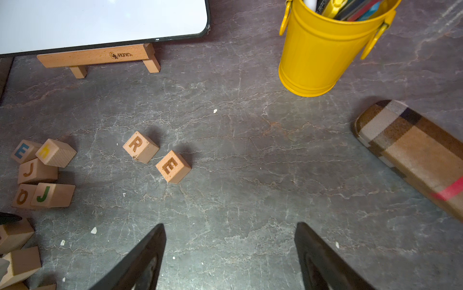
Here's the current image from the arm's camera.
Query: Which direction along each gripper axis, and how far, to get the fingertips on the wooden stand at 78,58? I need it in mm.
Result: 249 millimetres to the left, then 83 millimetres up, then 229 millimetres forward
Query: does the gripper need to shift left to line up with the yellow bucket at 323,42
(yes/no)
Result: No
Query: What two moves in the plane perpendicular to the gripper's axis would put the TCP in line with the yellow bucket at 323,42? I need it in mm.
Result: 98 millimetres to the right, then 98 millimetres up
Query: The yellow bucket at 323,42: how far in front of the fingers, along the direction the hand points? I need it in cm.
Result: About 13.3 centimetres
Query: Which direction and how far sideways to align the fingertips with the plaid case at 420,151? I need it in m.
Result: 0.212 metres to the right
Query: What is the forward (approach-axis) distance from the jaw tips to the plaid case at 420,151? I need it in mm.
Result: About 96 millimetres
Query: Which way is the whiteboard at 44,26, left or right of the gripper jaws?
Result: Left
